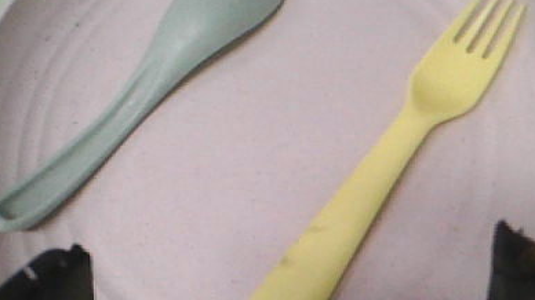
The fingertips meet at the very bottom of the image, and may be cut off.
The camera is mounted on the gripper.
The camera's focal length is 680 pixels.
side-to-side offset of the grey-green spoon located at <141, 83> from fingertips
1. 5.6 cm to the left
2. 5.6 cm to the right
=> 1
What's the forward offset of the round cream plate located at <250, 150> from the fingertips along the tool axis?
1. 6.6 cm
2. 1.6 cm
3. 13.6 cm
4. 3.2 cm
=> 3
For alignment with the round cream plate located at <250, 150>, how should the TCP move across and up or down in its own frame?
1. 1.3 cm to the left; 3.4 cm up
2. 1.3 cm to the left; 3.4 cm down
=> 2
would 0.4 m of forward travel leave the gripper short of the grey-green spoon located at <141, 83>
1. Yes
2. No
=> 2
